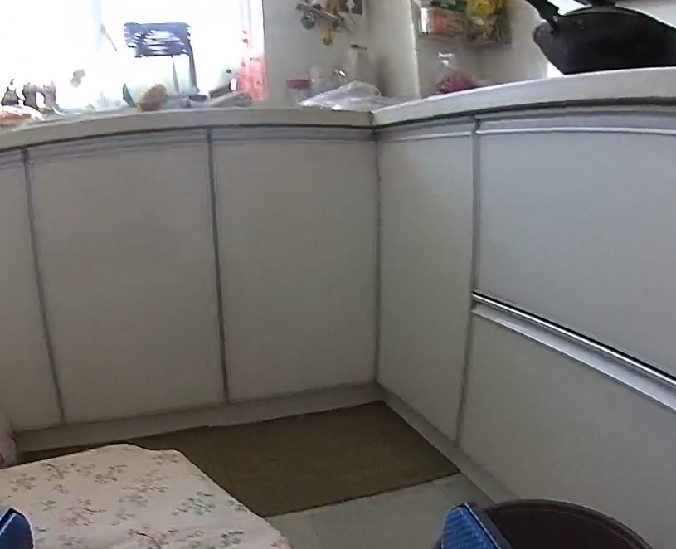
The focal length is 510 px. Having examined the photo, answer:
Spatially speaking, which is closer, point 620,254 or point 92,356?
point 620,254

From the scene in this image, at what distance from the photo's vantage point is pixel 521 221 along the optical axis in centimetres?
80.7

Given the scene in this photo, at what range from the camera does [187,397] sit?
3.801 feet

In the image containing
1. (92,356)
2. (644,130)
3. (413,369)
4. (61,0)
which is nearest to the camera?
(644,130)

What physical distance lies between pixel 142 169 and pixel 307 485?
2.497ft

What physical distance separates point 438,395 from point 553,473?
0.367 metres

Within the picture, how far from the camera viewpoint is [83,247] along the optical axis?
3.297 feet

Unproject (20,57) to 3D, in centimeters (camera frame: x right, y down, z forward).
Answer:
(-100.4, -79.4, 138.0)

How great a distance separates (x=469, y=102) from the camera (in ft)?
2.825

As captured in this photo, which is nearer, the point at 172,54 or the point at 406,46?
the point at 172,54

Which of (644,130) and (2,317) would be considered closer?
(644,130)

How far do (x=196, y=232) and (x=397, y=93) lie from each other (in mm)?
902

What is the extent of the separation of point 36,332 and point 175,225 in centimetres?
39.3

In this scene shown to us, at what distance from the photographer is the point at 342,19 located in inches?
66.96

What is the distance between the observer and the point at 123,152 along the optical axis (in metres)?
1.012

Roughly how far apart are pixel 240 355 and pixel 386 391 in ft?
1.439

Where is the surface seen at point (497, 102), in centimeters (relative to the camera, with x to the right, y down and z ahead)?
(27.1, -29.1, 79.4)

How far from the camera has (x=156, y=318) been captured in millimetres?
1096

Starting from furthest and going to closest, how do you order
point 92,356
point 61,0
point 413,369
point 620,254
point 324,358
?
point 61,0, point 324,358, point 413,369, point 92,356, point 620,254

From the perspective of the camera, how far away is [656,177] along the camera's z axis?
55.2 centimetres

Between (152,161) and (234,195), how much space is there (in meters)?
0.198

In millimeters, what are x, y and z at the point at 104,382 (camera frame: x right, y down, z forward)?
(-535, 240, 1068)

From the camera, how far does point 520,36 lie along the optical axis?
1424 millimetres
